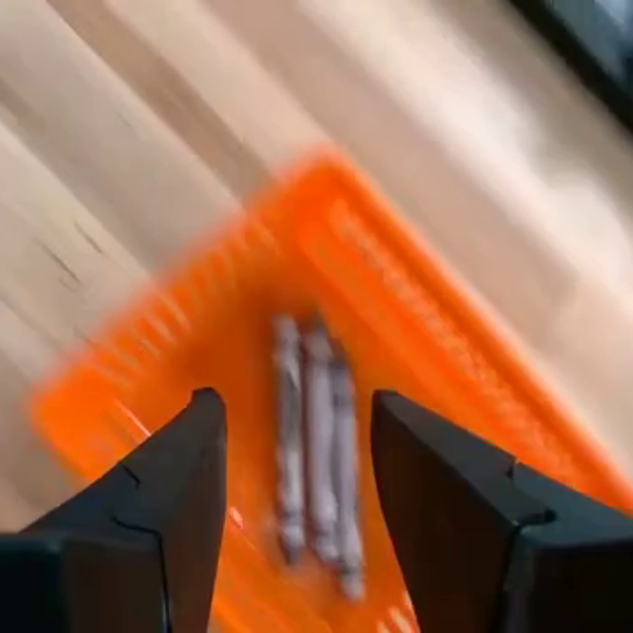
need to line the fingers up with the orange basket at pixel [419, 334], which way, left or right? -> right
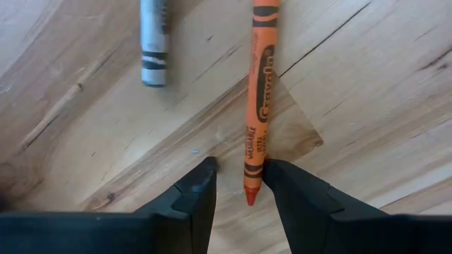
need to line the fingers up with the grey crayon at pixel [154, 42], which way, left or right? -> left
